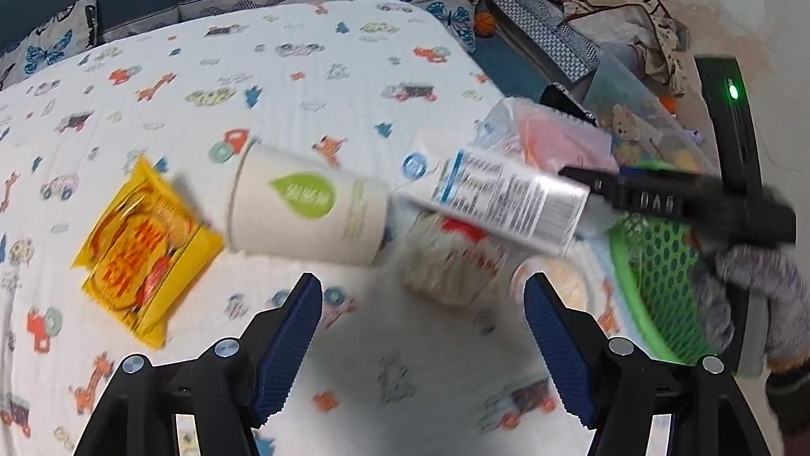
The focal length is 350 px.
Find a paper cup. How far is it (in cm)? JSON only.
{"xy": [293, 208], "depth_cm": 16.5}
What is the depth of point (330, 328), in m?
0.188
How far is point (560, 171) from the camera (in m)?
0.248
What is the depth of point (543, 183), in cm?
19.5
